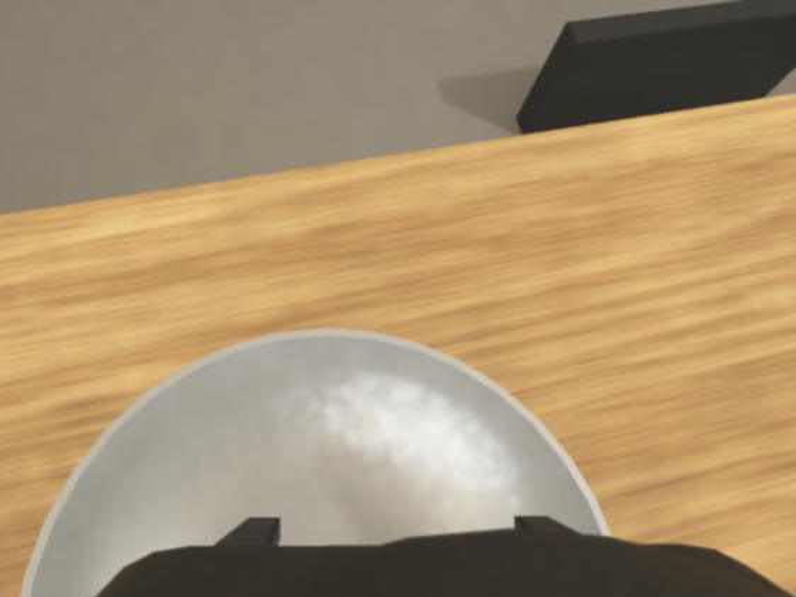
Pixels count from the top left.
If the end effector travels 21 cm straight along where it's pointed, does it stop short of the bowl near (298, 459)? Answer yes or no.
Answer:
no
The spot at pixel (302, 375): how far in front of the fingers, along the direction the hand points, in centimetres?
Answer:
10.4 cm
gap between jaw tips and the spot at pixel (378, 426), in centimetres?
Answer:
11.5 cm
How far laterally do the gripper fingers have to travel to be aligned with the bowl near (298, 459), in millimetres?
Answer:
33 mm left
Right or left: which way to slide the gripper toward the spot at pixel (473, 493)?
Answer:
right
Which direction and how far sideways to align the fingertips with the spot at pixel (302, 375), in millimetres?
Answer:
30 mm left
